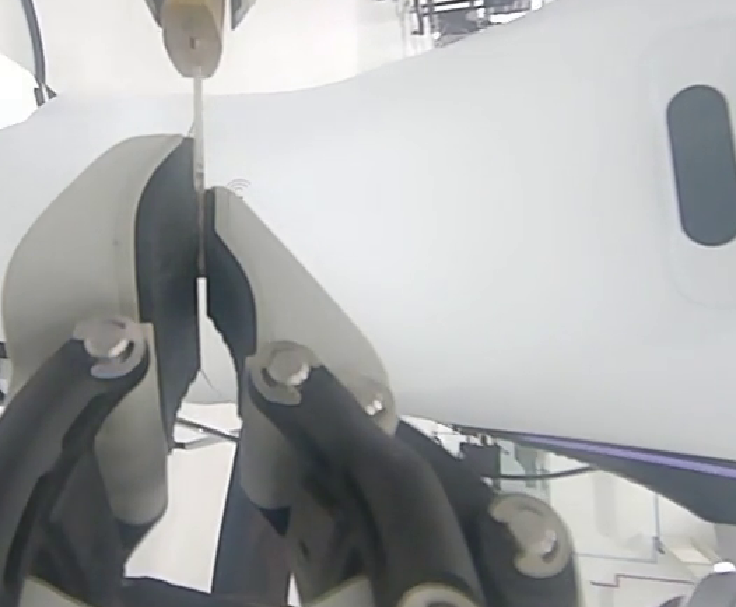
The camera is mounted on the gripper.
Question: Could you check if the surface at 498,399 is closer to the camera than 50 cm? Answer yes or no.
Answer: yes

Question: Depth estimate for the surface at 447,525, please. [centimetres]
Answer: About 7.9 cm from the camera.

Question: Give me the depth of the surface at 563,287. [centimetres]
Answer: About 32.8 cm from the camera.

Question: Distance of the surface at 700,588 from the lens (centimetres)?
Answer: About 41.9 cm.

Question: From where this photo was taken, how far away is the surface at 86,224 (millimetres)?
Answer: It's about 95 mm away.

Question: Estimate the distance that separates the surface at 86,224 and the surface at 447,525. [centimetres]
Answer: Roughly 6.3 cm in a straight line.

